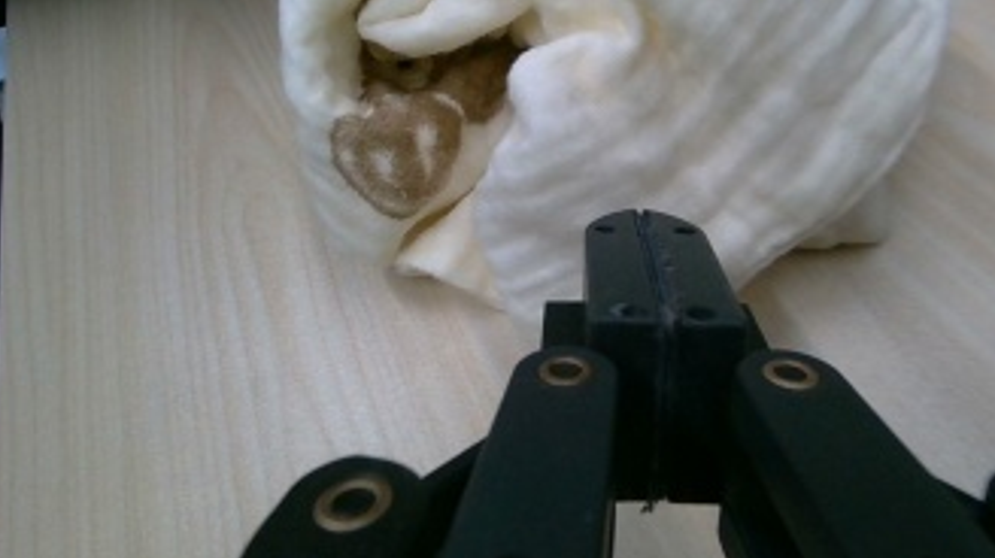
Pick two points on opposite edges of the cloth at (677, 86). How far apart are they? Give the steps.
Actual size ~ 12.1 cm
Edges: (286, 86), (926, 86)
Size in pixels = 926 - 286 = 640 px
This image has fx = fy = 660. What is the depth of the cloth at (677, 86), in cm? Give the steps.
Distance = focal length * actual size / size in pixels = 660 * 12.1 / 640 = 12.5 cm
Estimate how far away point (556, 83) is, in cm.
12.2
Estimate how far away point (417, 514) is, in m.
0.05
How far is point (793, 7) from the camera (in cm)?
11.4
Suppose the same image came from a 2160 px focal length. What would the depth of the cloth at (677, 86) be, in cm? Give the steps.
Distance = focal length * actual size / size in pixels = 2160 * 12.1 / 640 = 40.8 cm
